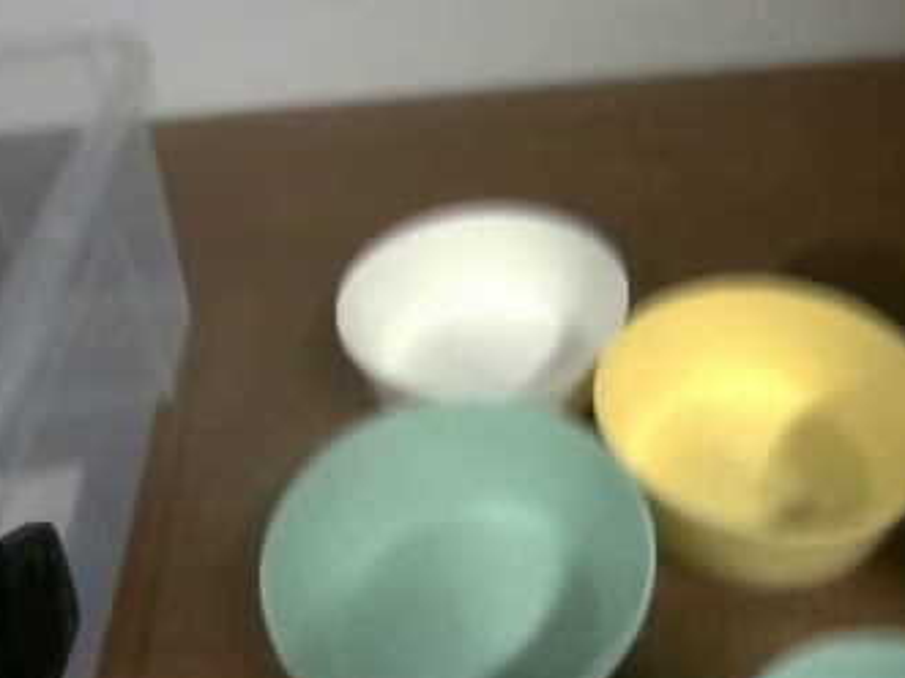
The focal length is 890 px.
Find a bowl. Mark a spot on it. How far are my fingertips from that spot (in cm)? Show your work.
Where the fingertips would meet: pixel (495, 571), depth ≈ 9.5 cm
Bowl: pixel (485, 291), depth ≈ 42.2 cm
Ahead = object depth - fingertip depth = 42.2 - 9.5 = 32.7 cm
Right of the fingertips ≈ -0.6 cm
Down from the fingertips ≈ -1.3 cm
Total distance = √(ahead² + right² + down²) = √(32.7² + (-0.6)² + (-1.3)²) = 32.7 cm
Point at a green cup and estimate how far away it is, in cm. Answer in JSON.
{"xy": [460, 559], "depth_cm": 31.4}
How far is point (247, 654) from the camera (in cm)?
29.4
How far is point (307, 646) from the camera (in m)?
0.271
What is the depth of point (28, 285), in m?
0.249
